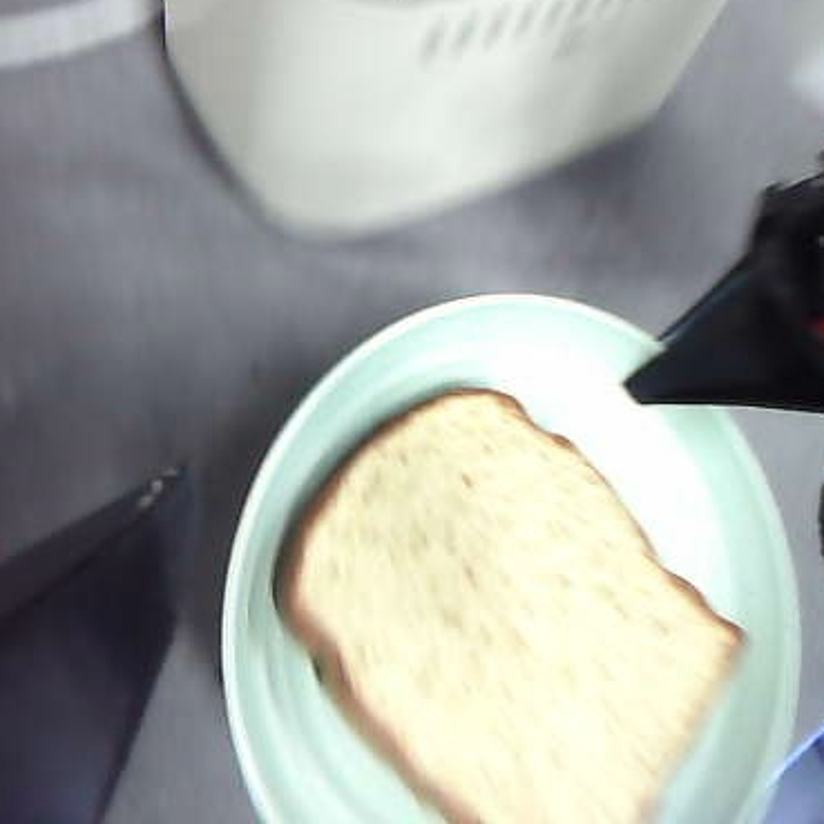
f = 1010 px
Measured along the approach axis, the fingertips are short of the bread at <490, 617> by 130mm.
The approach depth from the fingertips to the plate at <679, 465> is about 226mm.
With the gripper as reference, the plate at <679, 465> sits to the right.
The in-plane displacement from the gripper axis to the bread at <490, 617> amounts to 7mm left and 123mm down.
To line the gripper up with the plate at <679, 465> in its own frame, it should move 64mm right and 128mm down.
